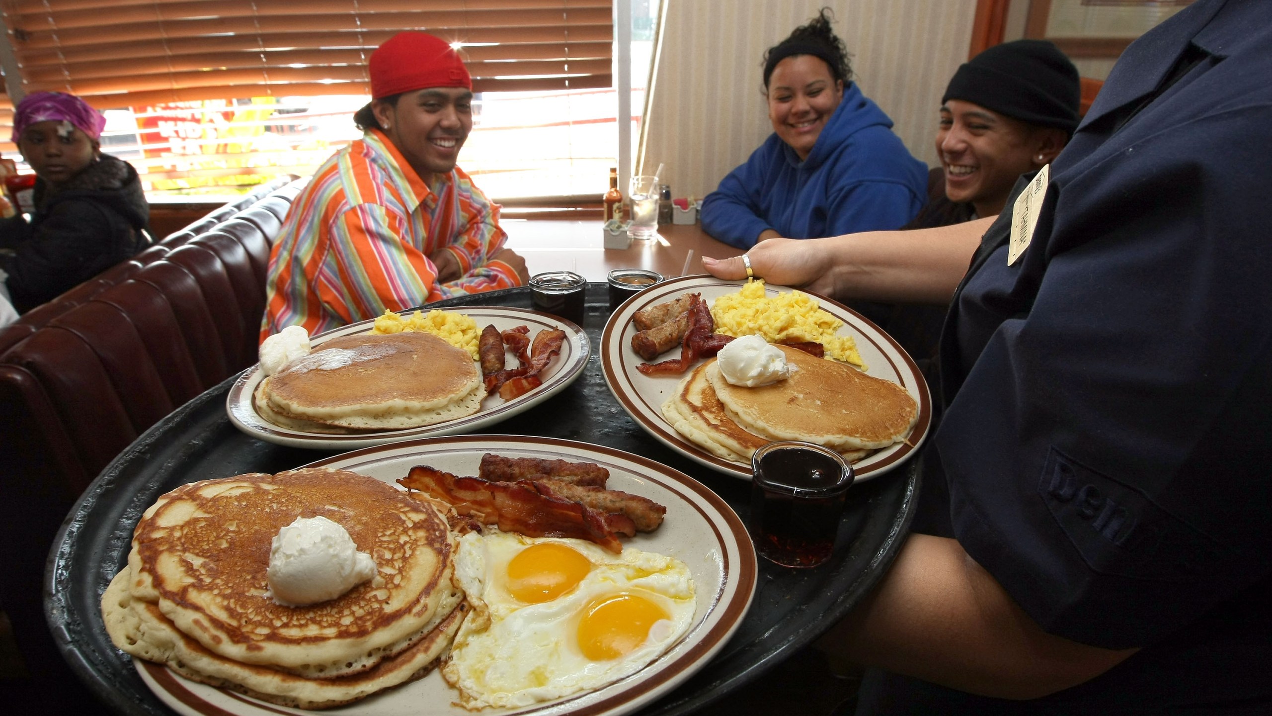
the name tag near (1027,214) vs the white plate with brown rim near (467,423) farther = white plate with brown rim
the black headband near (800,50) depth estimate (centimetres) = 134
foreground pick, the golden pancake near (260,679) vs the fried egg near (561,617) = golden pancake
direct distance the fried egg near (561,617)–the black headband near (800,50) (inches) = 47
